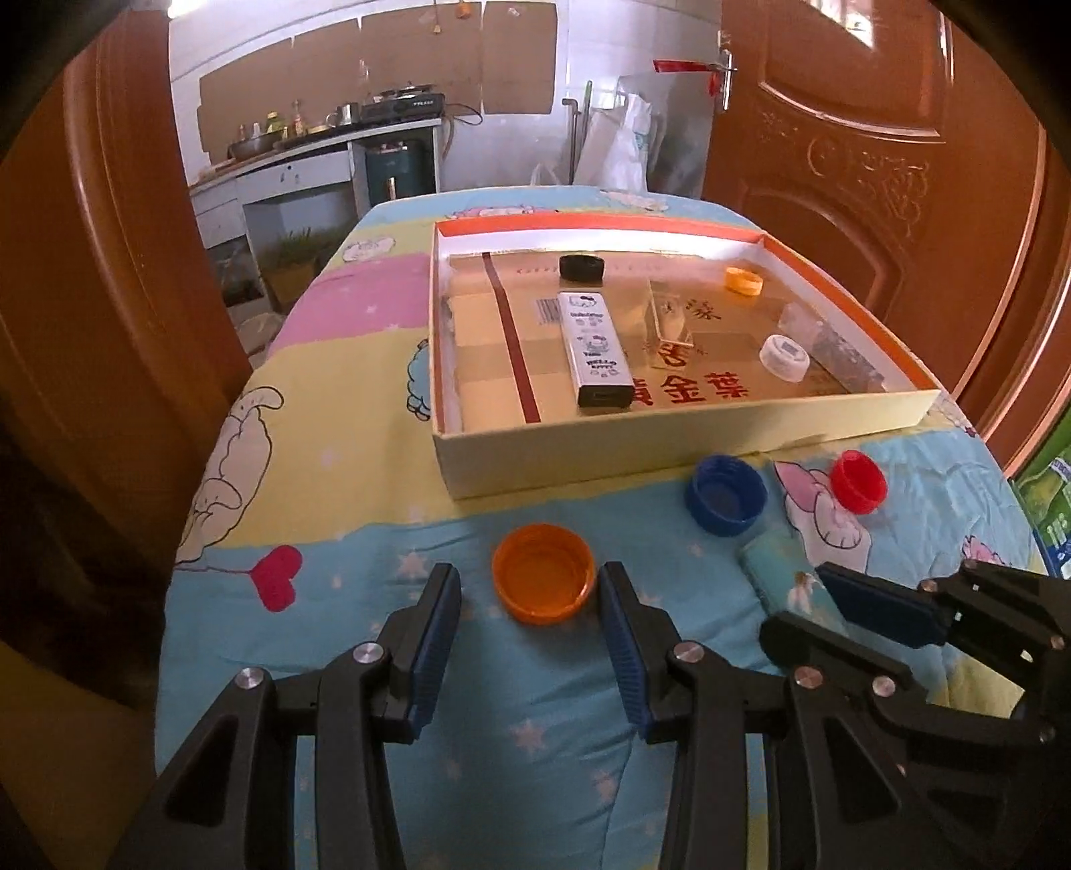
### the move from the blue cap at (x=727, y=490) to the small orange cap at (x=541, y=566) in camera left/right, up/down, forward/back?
left 2.8 in, down 0.8 in, back 0.8 in

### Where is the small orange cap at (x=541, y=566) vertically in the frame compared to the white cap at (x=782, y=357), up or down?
down

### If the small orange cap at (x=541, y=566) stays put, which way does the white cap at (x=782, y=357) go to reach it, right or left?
left

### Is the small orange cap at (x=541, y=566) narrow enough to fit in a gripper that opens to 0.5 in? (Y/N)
N

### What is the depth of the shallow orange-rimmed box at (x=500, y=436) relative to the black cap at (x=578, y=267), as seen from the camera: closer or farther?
closer

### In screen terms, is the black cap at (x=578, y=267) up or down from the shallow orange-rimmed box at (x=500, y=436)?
up

